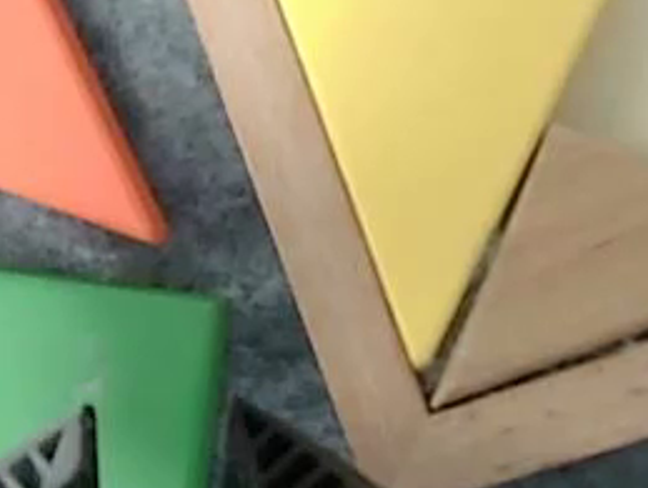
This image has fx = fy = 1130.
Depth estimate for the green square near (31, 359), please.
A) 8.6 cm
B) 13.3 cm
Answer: B)
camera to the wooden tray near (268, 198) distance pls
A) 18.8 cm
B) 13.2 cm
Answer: B)
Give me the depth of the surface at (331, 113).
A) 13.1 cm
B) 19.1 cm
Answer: A)
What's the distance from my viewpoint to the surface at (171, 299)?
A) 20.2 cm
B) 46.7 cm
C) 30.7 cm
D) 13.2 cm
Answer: D)
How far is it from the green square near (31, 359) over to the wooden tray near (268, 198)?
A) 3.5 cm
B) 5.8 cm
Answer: A)
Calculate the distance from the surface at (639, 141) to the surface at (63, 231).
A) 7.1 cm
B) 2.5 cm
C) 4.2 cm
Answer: A)
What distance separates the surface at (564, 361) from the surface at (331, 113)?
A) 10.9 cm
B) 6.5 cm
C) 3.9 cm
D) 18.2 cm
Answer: C)
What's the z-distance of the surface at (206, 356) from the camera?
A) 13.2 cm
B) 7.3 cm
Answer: A)
